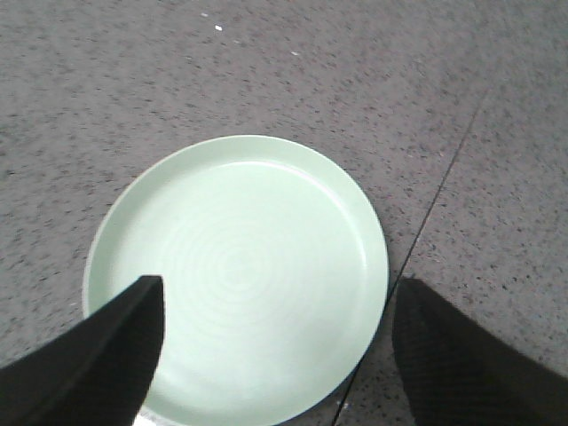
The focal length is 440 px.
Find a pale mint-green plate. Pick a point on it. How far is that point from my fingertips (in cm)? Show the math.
Where the fingertips would meet: pixel (282, 308), depth ≈ 12.0 cm
Pale mint-green plate: pixel (263, 240), depth ≈ 30.3 cm
Forward = object depth - fingertip depth = 30.3 - 12.0 = 18.3 cm
Right of the fingertips ≈ -1.3 cm
Down from the fingertips ≈ -0.1 cm
Straight-line distance = sqrt(forward^2 + right^2 + down^2) = sqrt(18.3^2 + (-1.3)^2 + (-0.1)^2) = 18.3 cm
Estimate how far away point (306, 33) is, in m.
0.395
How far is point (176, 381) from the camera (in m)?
0.263
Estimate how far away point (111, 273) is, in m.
0.286
